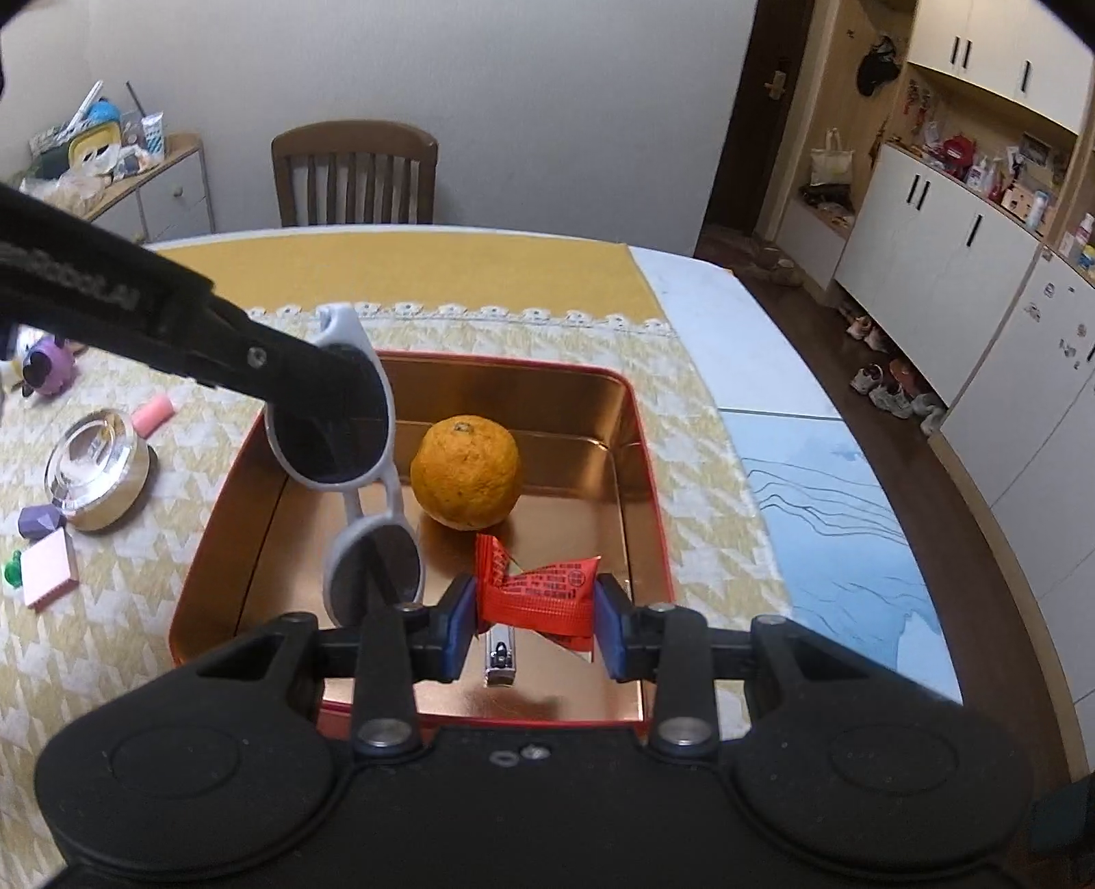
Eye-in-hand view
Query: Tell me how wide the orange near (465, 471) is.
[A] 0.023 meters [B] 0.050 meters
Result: B
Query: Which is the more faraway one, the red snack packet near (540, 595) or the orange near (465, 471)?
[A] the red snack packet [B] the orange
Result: B
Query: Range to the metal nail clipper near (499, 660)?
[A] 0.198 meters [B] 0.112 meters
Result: A
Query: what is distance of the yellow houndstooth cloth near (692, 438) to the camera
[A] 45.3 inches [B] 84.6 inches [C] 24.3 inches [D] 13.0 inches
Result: D
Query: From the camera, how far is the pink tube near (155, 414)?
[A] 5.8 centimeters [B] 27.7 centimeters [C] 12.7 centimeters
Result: B
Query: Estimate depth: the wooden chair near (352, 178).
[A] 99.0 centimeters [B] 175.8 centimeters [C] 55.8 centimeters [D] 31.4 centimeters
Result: A
